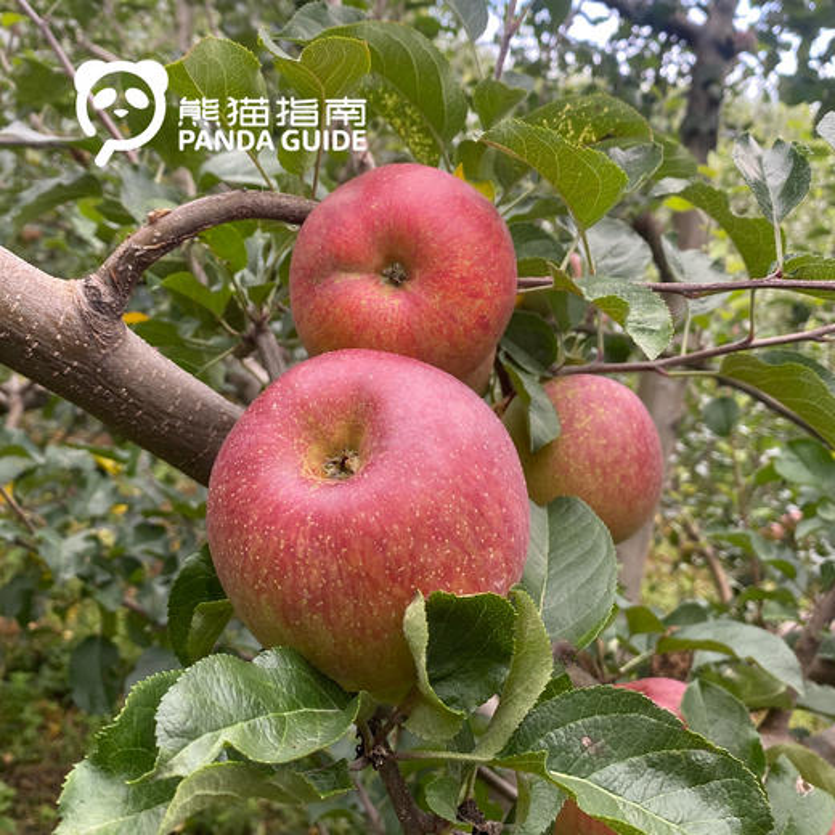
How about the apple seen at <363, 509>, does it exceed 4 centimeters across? Yes
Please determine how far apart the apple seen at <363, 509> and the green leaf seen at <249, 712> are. 6 centimeters
